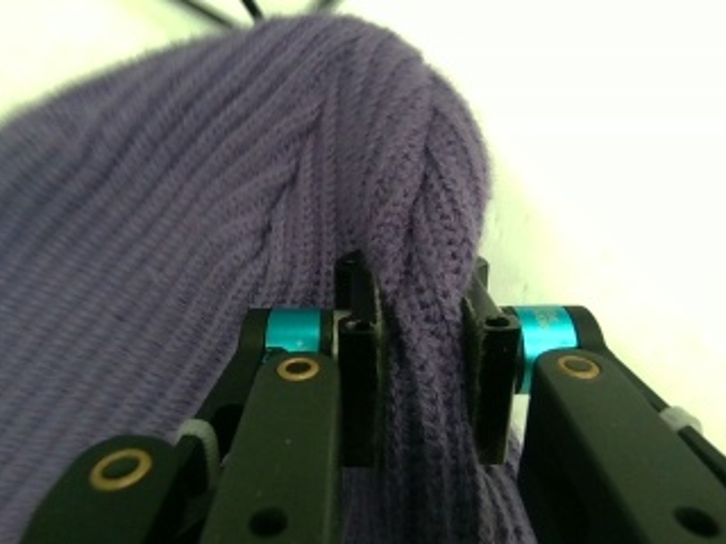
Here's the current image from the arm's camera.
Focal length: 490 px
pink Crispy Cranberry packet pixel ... No pink Crispy Cranberry packet in view.
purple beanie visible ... Yes.
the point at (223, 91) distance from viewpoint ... 13.1 centimetres.
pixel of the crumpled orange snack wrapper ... No crumpled orange snack wrapper in view.
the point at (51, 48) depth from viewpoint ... 16.9 centimetres.
